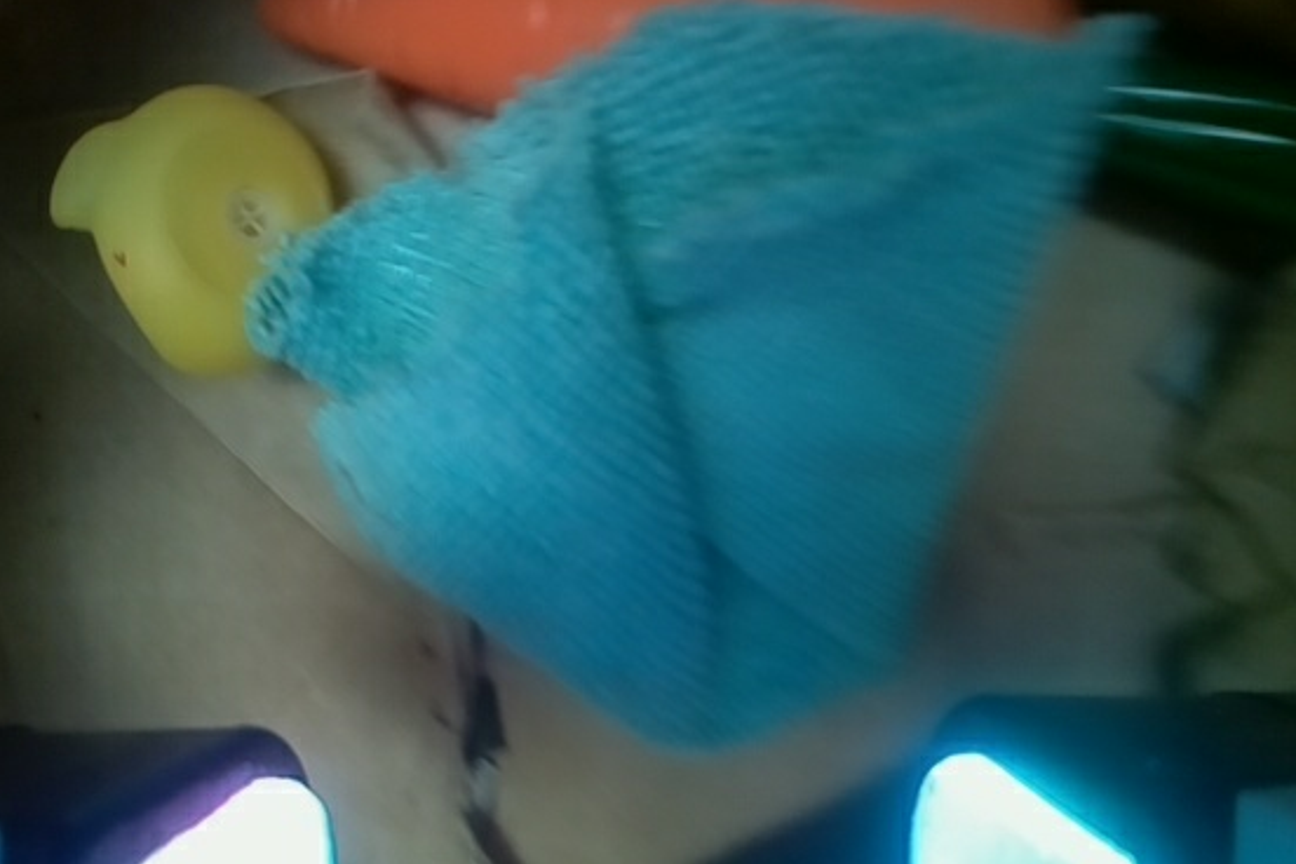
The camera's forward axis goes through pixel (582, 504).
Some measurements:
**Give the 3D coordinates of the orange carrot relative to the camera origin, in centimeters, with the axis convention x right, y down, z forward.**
[-0.1, -5.3, 8.1]

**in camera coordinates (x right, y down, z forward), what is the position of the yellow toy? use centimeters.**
[-4.2, -3.2, 8.3]

